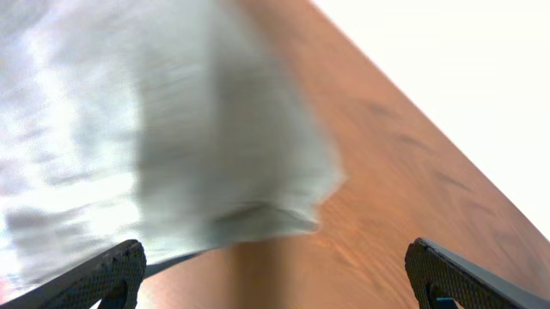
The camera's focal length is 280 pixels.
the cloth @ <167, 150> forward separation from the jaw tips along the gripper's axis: 245 millimetres
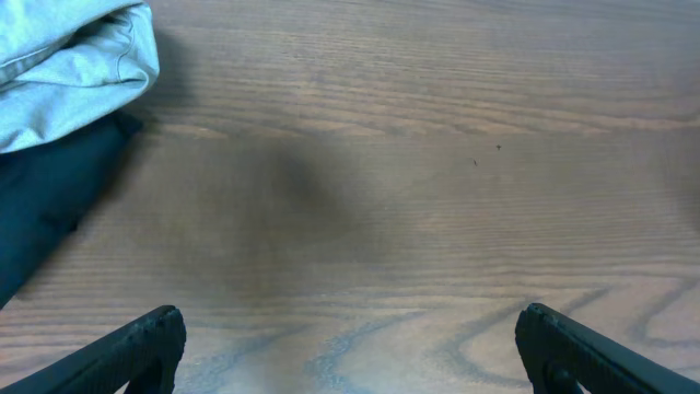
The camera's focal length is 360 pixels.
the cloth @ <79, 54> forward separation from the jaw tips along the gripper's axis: 179 millimetres
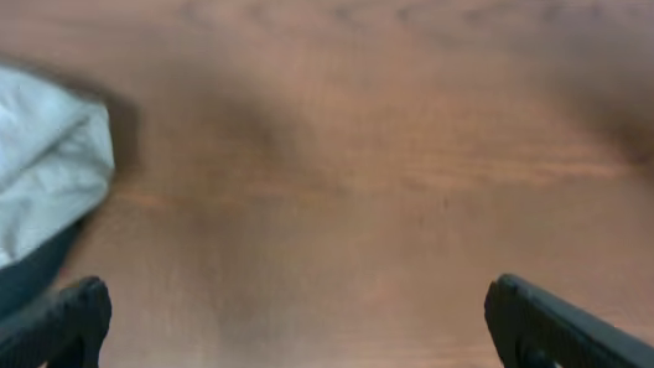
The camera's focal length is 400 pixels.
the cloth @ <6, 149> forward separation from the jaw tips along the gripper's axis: 167 millimetres
